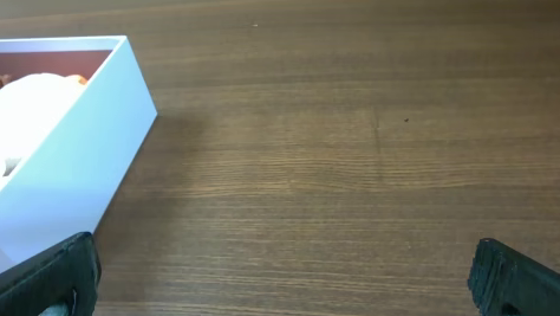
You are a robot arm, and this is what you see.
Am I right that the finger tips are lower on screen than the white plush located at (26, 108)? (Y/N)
Y
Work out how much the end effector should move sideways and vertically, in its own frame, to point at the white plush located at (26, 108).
left: 21.1cm, down: 5.0cm
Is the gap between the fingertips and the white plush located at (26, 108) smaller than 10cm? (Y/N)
N
